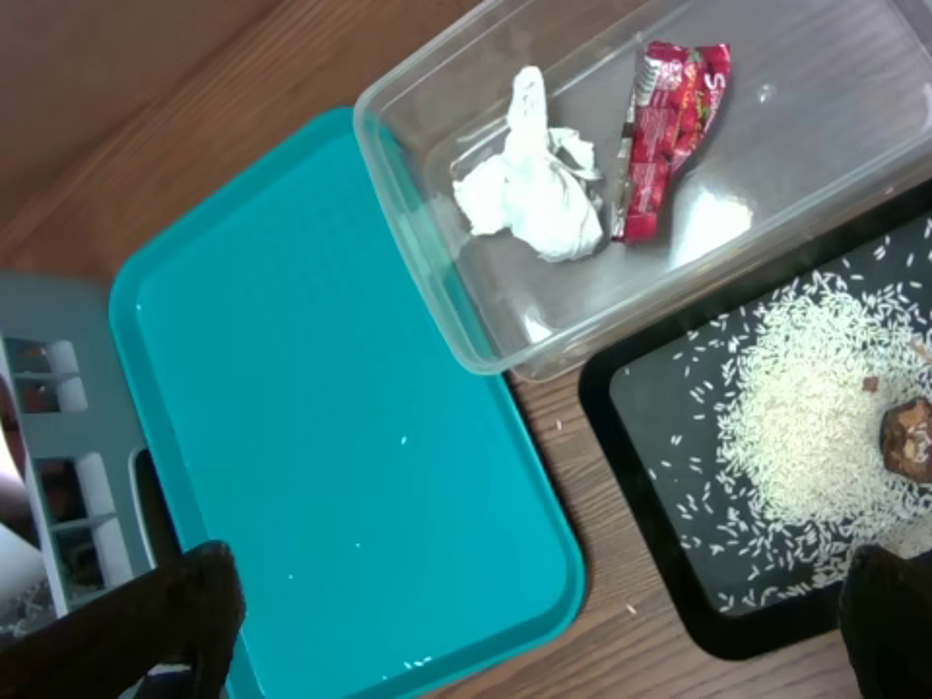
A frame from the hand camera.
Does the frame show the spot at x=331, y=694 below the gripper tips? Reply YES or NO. YES
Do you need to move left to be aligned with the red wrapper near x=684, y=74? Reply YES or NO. NO
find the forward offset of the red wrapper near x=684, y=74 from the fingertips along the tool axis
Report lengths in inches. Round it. about 14 in
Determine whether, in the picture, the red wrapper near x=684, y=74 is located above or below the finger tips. above
